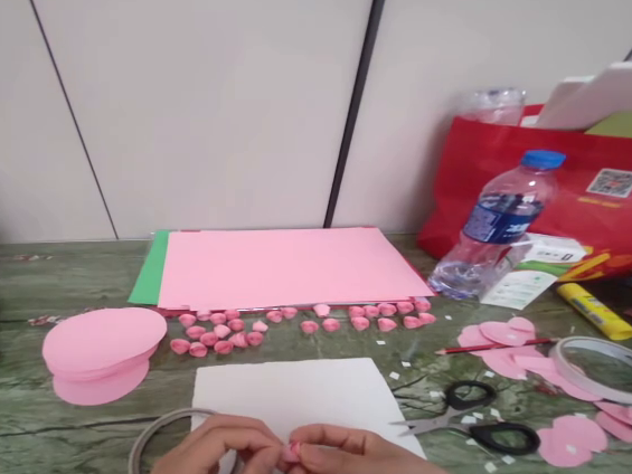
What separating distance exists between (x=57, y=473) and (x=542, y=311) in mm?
558

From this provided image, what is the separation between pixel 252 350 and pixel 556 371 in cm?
30.5

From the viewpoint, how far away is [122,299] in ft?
1.302

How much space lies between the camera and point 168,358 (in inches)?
12.81

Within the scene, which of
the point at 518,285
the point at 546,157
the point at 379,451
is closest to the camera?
the point at 379,451

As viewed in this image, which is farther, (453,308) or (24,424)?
(453,308)

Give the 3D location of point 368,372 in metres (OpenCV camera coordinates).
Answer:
(0.051, 0.177, 0.343)

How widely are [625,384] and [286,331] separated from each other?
33.6 cm

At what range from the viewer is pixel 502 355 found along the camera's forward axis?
0.397m

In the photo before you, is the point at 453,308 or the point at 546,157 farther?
the point at 453,308

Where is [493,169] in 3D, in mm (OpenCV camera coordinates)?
(207, -105, 495)

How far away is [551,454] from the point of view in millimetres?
296

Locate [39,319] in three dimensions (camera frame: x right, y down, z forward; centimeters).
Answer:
(-31.4, 12.2, 34.5)

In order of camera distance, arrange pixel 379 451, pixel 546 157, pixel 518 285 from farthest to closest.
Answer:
pixel 518 285 > pixel 546 157 > pixel 379 451

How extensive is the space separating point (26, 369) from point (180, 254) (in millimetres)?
271

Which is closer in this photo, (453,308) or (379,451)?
(379,451)

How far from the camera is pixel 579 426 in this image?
327 millimetres

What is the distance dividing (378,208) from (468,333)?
295 millimetres

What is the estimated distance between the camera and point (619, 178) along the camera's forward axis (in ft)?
1.455

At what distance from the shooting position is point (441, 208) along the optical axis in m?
0.571

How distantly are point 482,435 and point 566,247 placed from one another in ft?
0.873

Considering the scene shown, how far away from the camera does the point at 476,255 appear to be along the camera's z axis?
1.488 feet

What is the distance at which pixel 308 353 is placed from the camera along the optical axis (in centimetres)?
35.9
